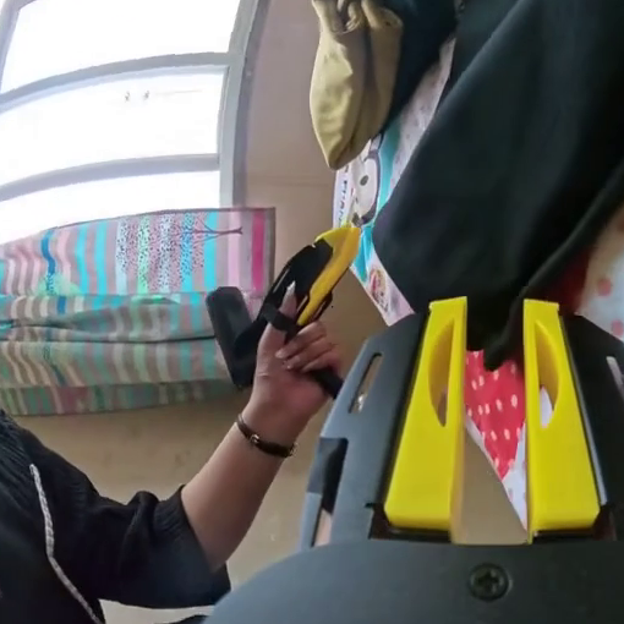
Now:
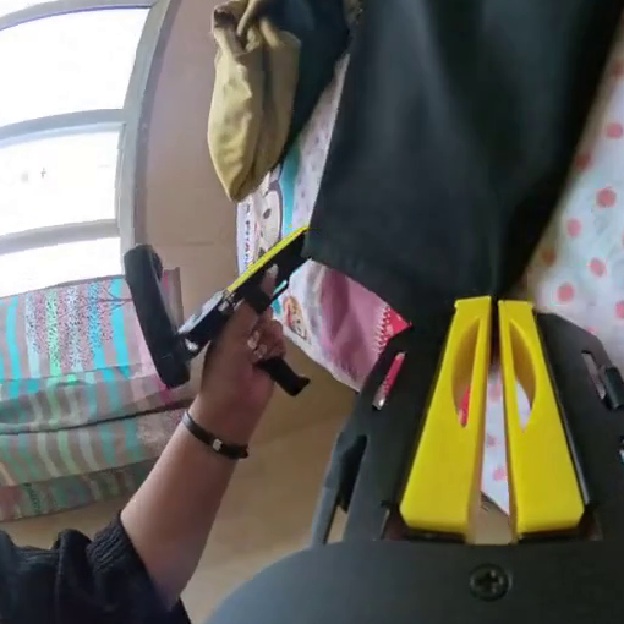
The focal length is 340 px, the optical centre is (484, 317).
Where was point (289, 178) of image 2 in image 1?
[388, 152]
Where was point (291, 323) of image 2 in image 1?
[376, 295]
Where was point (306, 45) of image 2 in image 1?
[408, 26]
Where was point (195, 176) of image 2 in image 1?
[299, 125]
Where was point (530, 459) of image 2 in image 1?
moved
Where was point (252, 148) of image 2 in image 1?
[352, 121]
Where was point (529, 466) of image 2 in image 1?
moved
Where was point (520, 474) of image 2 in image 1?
moved
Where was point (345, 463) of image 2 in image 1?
on the gripper
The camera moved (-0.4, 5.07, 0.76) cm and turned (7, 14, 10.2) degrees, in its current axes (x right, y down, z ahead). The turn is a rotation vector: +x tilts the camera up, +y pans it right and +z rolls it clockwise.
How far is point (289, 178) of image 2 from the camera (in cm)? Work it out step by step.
In image 1: (388, 152)
Lens distortion: too large to triangulate
Depth ≈ 42.3 cm
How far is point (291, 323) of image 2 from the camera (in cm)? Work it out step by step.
In image 1: (376, 295)
Lens distortion: too large to triangulate
Depth ≈ 41.1 cm
